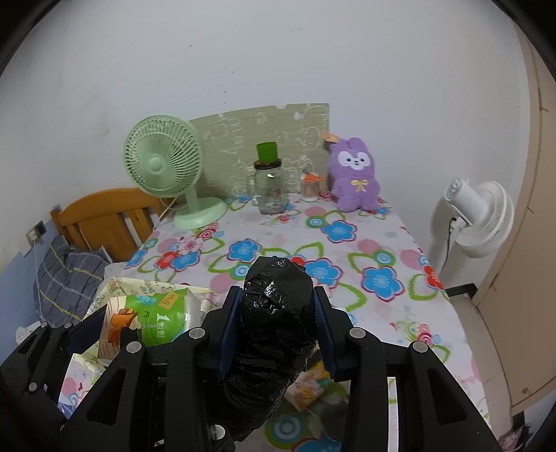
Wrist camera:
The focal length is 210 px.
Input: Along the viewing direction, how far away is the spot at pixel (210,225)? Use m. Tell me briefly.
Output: It's 0.572 m away.
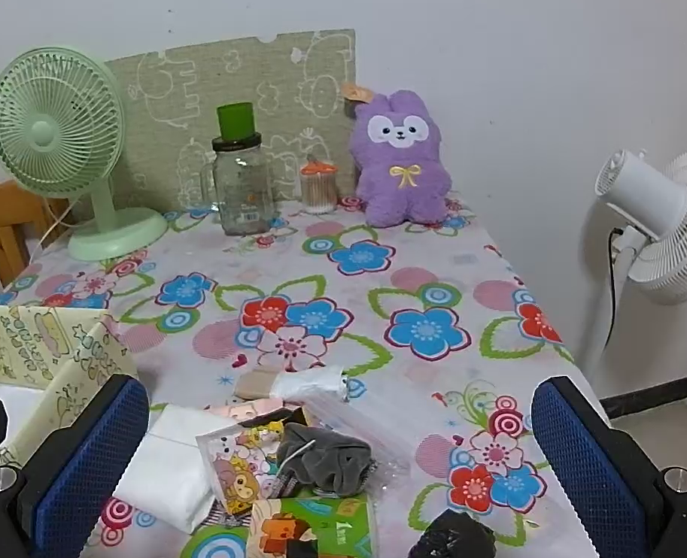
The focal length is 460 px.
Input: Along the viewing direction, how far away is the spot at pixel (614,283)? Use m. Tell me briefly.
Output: It's 0.717 m away.
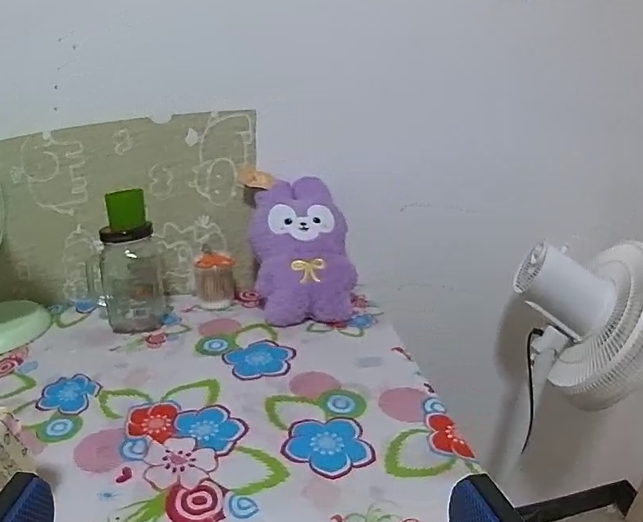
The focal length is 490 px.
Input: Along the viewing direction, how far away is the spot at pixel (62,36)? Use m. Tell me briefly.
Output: It's 0.618 m away.
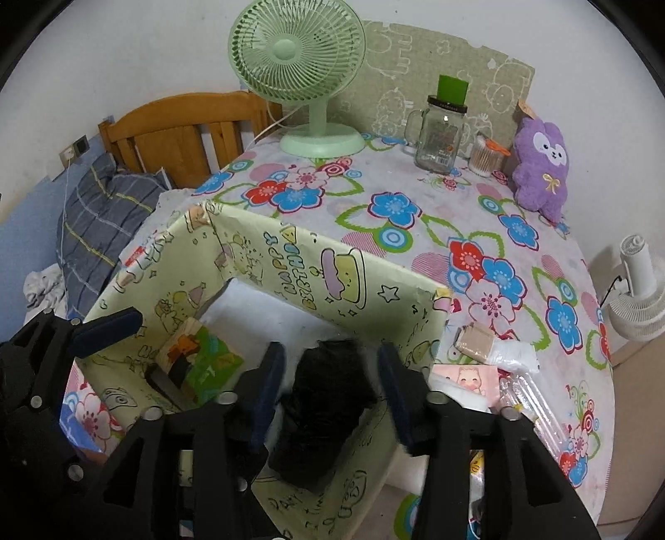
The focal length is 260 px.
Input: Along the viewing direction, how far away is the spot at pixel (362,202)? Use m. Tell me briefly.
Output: It's 0.344 m away.
